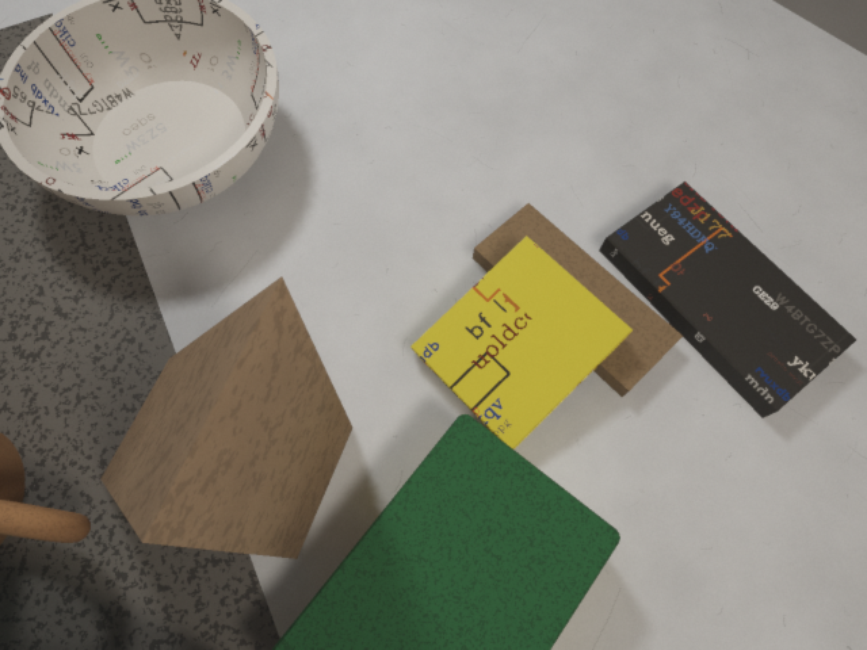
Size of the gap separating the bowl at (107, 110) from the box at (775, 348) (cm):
17 centimeters
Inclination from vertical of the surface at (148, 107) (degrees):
90°
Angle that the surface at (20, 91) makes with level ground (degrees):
80°
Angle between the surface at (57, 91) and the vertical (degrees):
30°
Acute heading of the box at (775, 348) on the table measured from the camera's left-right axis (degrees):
53°
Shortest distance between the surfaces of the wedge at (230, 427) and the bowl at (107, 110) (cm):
7 centimeters
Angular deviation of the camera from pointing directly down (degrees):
22°
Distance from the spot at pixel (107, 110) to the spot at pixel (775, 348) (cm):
35 centimeters
